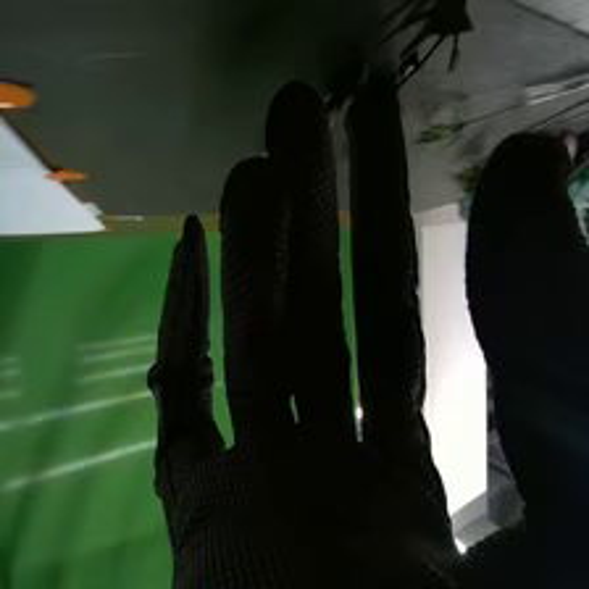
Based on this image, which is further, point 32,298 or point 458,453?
point 458,453

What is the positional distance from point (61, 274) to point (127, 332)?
0.843 ft

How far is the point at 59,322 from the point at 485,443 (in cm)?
320.5

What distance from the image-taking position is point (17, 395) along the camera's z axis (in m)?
1.06

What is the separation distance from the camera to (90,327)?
117.0 centimetres

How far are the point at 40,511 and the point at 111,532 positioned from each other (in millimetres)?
242

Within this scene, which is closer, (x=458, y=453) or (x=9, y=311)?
(x=9, y=311)

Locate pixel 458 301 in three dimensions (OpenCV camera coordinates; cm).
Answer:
(143.6, 4.3, 263.3)

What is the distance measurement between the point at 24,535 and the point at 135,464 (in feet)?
1.19

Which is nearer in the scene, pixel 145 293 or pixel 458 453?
pixel 145 293

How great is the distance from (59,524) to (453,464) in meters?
2.73

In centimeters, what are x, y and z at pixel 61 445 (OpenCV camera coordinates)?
(-90.3, 33.0, 112.6)

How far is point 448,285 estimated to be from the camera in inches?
103.02

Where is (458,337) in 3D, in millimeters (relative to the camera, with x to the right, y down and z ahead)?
(1445, 229, 2649)

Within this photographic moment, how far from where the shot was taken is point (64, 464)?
3.706 feet

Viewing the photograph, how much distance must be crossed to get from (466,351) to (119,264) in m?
2.73

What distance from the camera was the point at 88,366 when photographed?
1.17m

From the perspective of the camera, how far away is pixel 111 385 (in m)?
1.20

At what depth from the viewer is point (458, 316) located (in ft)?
8.66

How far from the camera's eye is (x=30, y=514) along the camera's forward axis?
1084mm

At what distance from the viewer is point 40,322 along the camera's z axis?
109.7 cm
